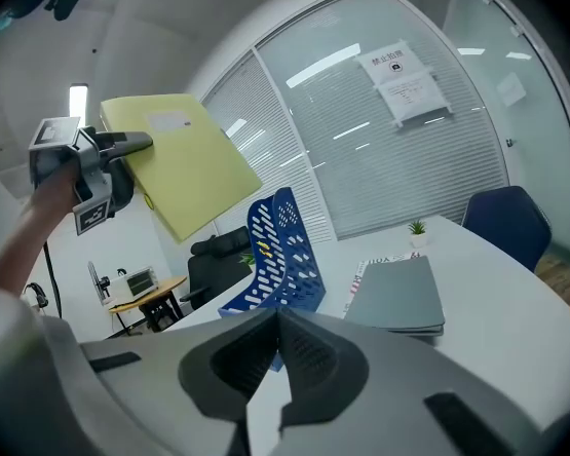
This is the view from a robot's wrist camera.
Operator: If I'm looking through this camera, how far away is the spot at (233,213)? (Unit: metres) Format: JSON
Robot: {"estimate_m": 1.27}
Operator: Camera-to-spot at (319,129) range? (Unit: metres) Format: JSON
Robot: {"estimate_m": 0.81}
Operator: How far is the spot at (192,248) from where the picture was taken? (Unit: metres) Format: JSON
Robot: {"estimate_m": 1.43}
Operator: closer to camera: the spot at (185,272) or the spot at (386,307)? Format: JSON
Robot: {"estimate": "spot at (386,307)"}
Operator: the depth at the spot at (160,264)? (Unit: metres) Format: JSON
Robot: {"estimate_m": 2.45}
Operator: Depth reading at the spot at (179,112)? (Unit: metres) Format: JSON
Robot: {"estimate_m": 0.25}
